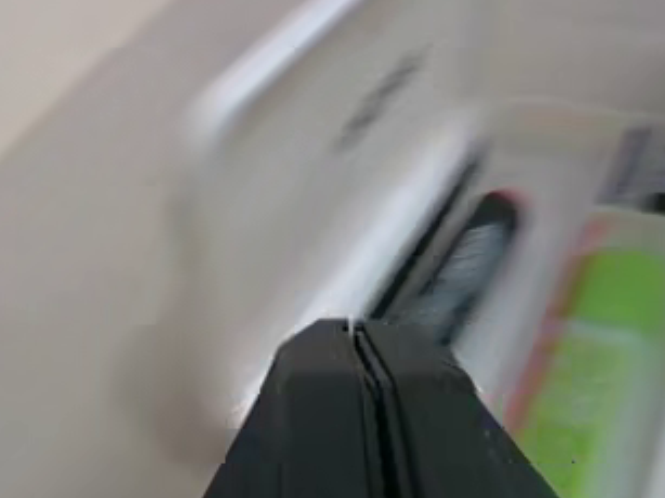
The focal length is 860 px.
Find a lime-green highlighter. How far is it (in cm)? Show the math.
Pixel: (590, 410)
Opposite edges: (548, 358), (659, 403)
Size in the image = sqrt((659 - 548)^2 + (403 - 358)^2) = 120 px
Physical size: about 2.6 cm
Distance from the camera = focal length * physical size / size in the image = 860 * 2.6 / 120 = 18.6 cm
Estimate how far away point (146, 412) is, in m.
0.22
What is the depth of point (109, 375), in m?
0.23
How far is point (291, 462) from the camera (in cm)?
6.8
